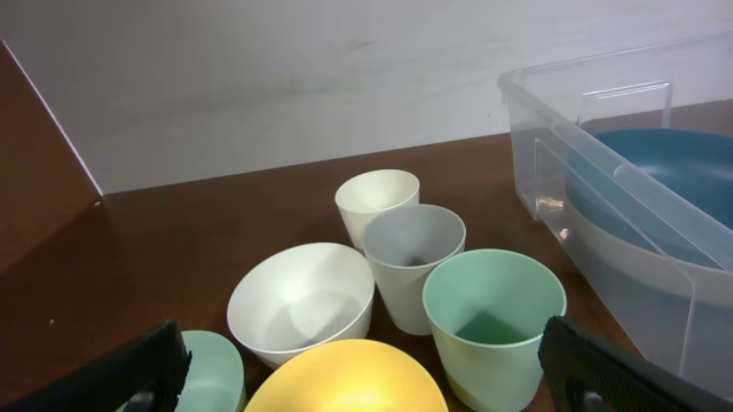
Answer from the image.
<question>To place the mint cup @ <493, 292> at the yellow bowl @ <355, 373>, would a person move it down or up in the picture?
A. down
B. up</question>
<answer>A</answer>
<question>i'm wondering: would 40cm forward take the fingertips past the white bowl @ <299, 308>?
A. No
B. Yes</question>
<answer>B</answer>
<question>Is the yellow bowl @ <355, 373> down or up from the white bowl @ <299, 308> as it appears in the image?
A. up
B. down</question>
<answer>B</answer>
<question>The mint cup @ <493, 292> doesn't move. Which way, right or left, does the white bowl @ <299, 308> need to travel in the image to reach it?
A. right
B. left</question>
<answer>A</answer>
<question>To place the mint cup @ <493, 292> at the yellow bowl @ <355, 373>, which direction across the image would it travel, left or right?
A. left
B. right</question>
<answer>A</answer>
